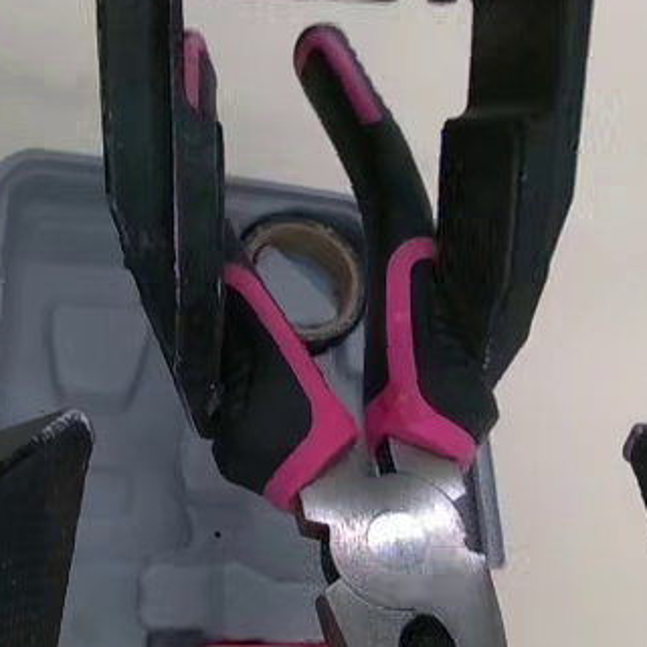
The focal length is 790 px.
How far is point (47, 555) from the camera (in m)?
0.084
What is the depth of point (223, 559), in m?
0.207
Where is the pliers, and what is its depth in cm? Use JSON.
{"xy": [409, 611], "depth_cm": 10.9}
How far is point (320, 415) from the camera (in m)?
0.119
